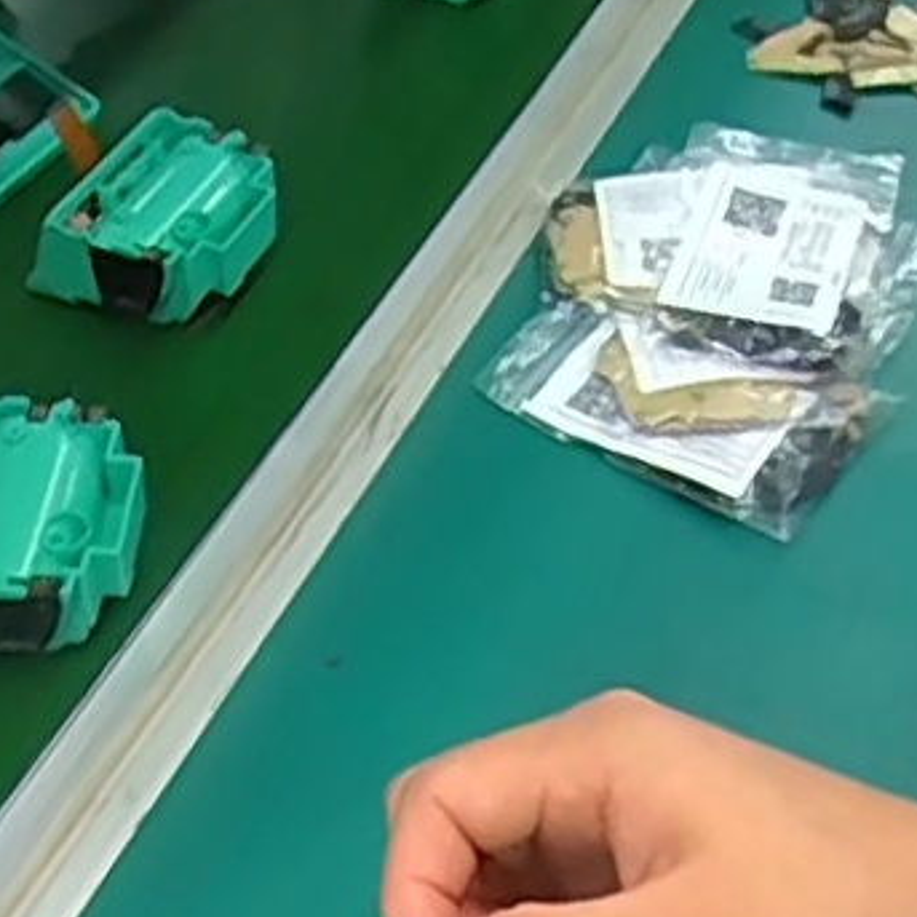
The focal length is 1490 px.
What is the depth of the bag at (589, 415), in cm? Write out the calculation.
Opposite edges: (515, 332), (843, 472)
Physical size ≈ 12.0 cm
Size in the image = √((843 − 515)² + (472 − 332)²) = 357 px
Depth = focal length × physical size ÷ size in the image = 1490 × 12.0 ÷ 357 = 50.1 cm
